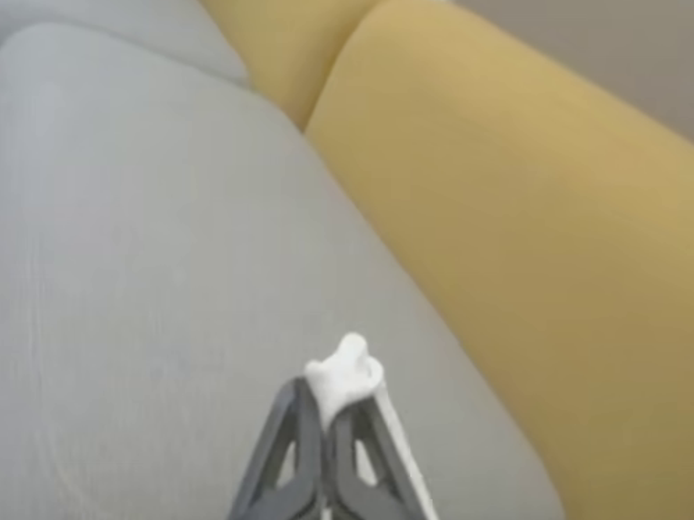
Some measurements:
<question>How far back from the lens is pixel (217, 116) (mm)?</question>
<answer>1181</answer>
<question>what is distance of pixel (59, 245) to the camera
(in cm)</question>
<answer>67.1</answer>
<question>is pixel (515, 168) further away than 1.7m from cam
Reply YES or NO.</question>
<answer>NO</answer>
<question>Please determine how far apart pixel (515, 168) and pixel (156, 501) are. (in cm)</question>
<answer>70.1</answer>
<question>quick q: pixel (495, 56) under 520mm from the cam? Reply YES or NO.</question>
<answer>NO</answer>
